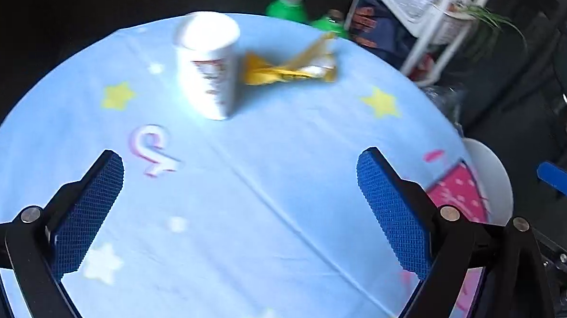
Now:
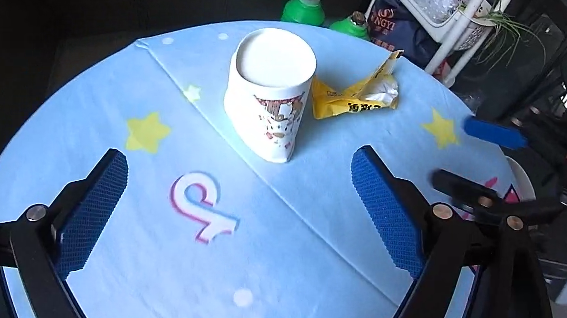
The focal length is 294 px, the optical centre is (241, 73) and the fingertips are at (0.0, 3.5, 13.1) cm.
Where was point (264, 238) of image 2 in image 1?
[200, 177]
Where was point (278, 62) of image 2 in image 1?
[206, 34]
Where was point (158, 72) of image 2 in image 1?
[130, 53]
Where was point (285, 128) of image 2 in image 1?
[216, 86]
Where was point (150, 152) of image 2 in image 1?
[119, 110]
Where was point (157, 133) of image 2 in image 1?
[126, 96]
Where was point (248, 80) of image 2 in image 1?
[182, 46]
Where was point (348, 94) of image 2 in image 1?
[282, 67]
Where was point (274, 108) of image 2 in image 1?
[202, 68]
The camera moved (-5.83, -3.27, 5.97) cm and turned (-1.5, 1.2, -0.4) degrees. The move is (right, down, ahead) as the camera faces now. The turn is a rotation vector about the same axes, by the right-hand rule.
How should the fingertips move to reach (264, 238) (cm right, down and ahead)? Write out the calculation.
Match in image 1: (200, 177)
Lens distortion: too large to triangulate
Depth ≈ 18.4 cm
Right of the camera ≈ 1.6 cm
Down from the camera ≈ 11.7 cm
From the fingertips = (right, down, depth) − fingertips = (1.6, 11.7, 18.4) − (0.0, 3.5, 13.1) = (1.6, 8.2, 5.3) cm
Would closing now pinch that exact spot? no
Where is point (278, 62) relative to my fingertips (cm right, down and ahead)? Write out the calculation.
Match in image 1: (206, 34)
Lens distortion: small
With the camera's turn undone = (206, 34) rotated by (1.5, -1.2, 0.4) degrees = (200, 26)
Parallax in x = 200 − 278 = -78 px
Pixels from centre = 200 − 241 = -41 px
Depth = (focal length × move right − pixels from centre × move ahead) ÷ parallax = (294 × (-5.83) − (-41) × 5.97) ÷ (-78) = (-1714.02 − (-244.77)) ÷ (-78) = -1469.25 ÷ (-78) = 18.8 cm
Right of the camera = (x − centre x) × depth ÷ focal length = (278 − 241) × 18.8 ÷ 294 = 2.4 cm
Down from the camera = (y − centre y) × depth ÷ focal length = (62 − 73) × 18.8 ÷ 294 = -0.7 cm
From the fingertips = (right, down, depth) − fingertips = (2.4, -0.7, 18.8) − (0.0, 3.5, 13.1) = (2.4, -4.2, 5.7) cm
Would closing now pinch that exact spot? no
